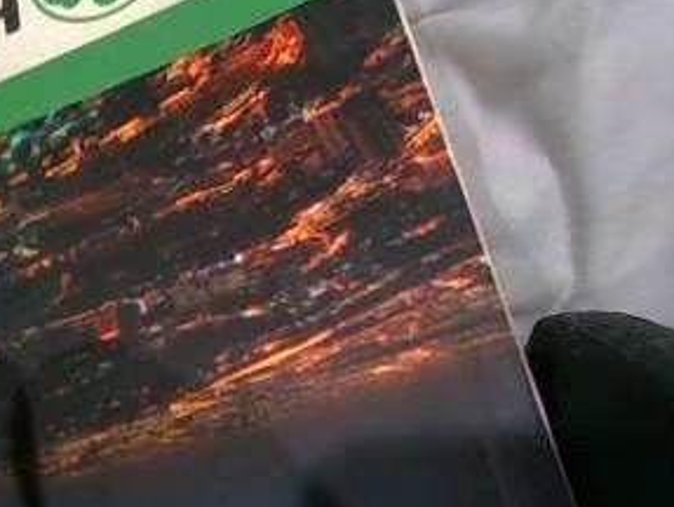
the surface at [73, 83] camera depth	12.3cm.
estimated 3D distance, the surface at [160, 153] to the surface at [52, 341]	2.7cm.
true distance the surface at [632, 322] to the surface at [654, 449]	1.5cm.
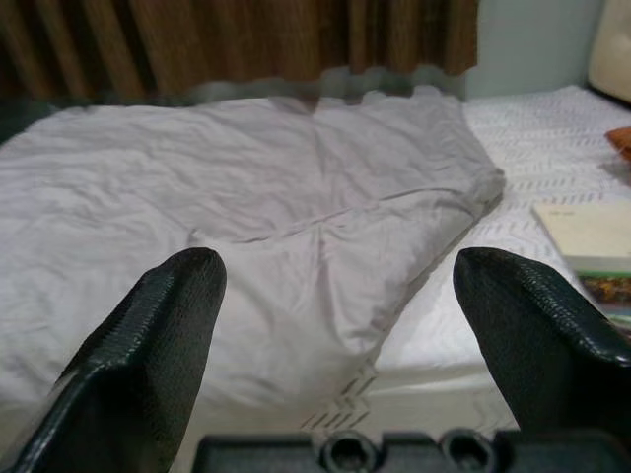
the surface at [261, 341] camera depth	42.7cm.
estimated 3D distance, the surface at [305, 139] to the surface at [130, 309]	94.9cm.
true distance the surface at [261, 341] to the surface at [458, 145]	65.0cm.
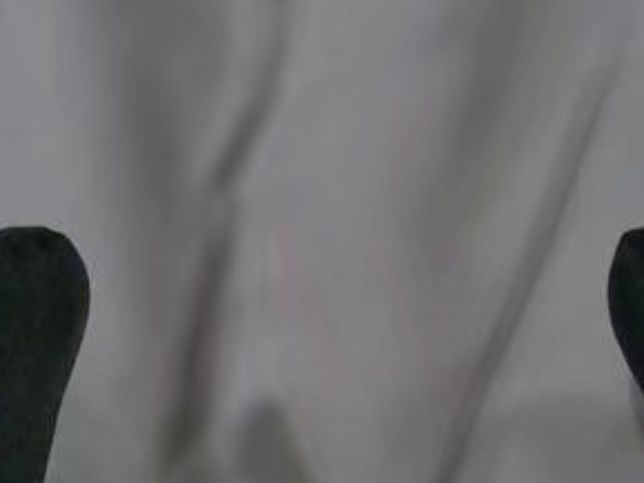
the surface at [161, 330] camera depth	20.4cm.
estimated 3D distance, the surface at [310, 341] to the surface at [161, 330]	3.4cm.
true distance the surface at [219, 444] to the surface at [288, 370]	2.3cm.
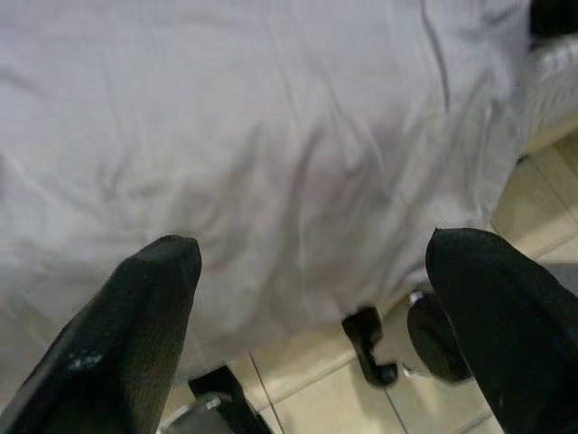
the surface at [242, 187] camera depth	24.1cm.
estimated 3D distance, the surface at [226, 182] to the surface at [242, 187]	1.2cm.
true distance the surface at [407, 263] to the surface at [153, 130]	23.5cm.
